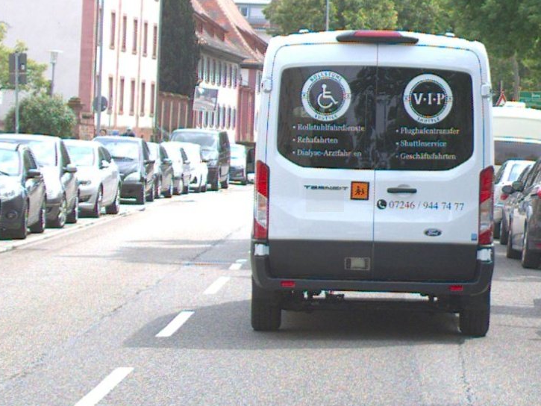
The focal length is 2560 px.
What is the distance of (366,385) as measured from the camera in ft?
54.9

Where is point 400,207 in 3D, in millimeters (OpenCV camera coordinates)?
(1020, 40, 20034)

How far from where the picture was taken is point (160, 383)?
16.9 m

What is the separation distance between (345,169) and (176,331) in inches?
87.5

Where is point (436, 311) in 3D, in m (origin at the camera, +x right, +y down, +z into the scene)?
(1.36, 0.89, 21.01)

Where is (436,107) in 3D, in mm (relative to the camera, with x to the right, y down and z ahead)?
(1299, -749, 20045)

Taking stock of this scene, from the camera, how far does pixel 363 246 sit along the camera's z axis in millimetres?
19985

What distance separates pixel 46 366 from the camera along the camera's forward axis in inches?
711

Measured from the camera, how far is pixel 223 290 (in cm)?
2675

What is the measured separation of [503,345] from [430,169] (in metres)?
1.67

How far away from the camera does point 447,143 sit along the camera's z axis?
65.7ft

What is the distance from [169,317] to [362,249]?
11.7ft

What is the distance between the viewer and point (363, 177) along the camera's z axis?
20015mm

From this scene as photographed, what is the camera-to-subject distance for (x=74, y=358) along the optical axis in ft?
61.3

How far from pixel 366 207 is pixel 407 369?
235cm

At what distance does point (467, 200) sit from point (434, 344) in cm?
119

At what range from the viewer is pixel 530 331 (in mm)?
22316
